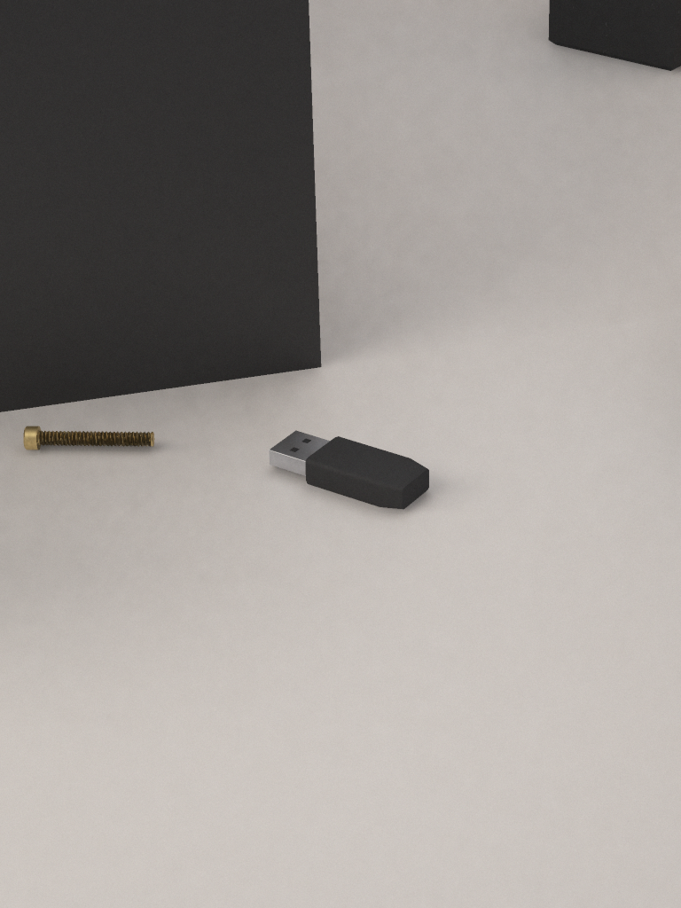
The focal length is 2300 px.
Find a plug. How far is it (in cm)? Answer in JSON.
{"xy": [352, 469], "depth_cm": 56.2}
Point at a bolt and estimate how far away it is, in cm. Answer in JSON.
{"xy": [83, 438], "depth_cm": 58.7}
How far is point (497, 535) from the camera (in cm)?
54.8
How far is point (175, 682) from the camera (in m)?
0.499
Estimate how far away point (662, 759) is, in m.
0.470
